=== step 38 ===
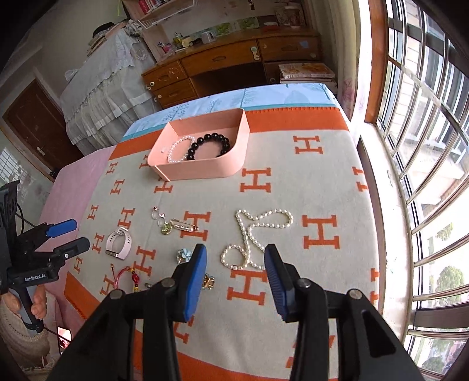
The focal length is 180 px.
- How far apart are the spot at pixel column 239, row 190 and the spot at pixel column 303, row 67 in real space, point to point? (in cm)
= 77.9
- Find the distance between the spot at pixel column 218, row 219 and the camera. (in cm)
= 25.2
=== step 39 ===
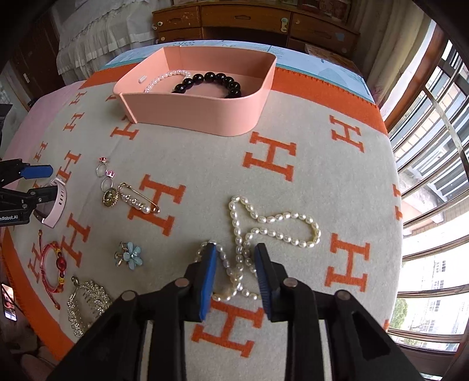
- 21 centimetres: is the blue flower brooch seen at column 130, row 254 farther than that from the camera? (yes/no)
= no
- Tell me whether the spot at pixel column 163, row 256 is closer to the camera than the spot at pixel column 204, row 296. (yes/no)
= no
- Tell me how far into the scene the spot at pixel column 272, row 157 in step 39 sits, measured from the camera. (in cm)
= 15.8
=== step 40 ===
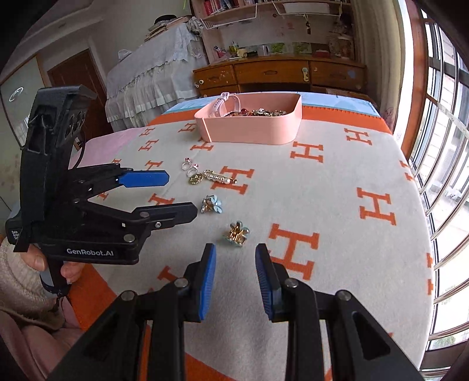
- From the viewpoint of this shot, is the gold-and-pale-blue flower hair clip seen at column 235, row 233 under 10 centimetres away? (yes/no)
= no
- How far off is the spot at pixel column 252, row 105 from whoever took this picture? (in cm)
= 34.0
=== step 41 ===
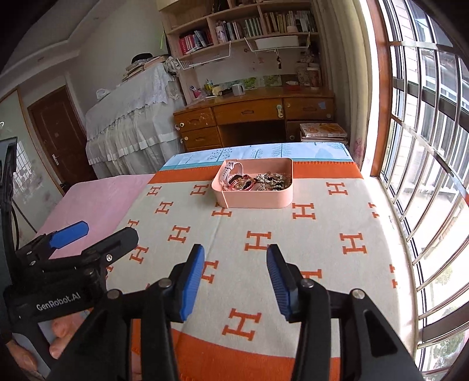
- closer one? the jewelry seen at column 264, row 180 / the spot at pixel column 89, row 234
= jewelry seen at column 264, row 180
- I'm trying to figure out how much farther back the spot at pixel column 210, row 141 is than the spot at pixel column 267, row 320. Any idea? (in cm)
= 113.8
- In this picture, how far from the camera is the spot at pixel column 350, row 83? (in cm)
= 53.8
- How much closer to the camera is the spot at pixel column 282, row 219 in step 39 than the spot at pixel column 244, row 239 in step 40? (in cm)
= 2.3
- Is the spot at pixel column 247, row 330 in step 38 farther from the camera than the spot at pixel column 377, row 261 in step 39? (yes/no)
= yes
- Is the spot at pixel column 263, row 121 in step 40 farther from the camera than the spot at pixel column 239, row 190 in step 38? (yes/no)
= no
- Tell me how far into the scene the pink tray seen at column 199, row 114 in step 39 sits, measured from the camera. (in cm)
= 14.6
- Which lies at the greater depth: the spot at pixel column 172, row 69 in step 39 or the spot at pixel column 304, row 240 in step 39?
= spot at pixel column 172, row 69 in step 39
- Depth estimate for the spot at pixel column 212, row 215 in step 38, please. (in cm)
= 25.9
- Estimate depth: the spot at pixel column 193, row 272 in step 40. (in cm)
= 8.9
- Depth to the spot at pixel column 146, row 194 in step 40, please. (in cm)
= 24.5
